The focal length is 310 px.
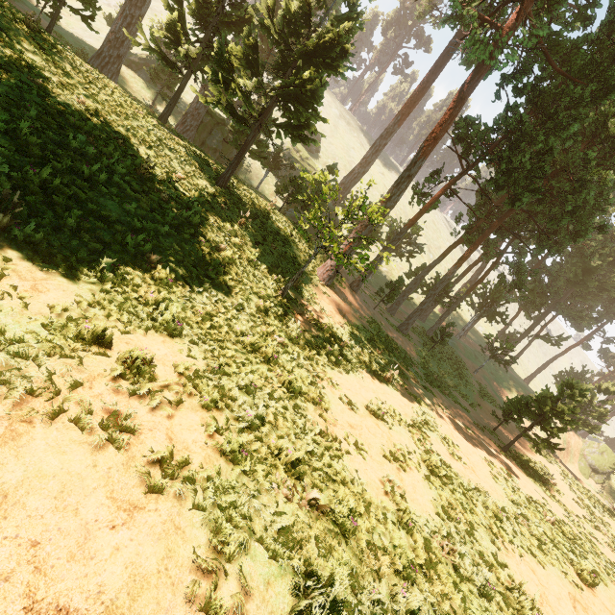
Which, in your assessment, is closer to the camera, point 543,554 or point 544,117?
point 543,554

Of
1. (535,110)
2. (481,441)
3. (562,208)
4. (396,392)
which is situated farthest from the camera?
(562,208)

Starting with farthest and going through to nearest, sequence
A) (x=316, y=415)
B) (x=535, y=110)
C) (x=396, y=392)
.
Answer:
(x=535, y=110) → (x=396, y=392) → (x=316, y=415)

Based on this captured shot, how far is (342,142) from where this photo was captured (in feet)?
215

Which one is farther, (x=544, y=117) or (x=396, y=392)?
(x=544, y=117)

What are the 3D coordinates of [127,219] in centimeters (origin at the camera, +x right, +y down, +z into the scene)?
(-523, -255, 893)

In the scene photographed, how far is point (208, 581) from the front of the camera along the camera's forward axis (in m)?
3.36

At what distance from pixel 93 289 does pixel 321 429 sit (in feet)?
19.1

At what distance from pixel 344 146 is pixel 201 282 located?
215 feet

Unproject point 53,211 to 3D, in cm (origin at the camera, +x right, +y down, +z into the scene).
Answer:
(-590, -222, 713)

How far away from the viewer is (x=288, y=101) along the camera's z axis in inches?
547

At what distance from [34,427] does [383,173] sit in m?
84.7

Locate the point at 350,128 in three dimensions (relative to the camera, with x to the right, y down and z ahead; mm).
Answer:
(10682, -44767, 76812)

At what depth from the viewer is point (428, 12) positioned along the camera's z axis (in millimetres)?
35156

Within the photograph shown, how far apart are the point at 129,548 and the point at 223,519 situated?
42.7 inches

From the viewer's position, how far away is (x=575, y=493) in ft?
70.8

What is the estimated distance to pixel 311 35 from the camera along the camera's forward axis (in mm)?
13742

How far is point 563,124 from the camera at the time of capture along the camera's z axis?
1825 centimetres

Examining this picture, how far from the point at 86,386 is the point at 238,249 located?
920 centimetres

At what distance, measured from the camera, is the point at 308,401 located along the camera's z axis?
826 centimetres

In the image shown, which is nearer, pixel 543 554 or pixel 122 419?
pixel 122 419

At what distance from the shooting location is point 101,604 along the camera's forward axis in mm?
2721

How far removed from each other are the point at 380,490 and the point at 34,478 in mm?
6203
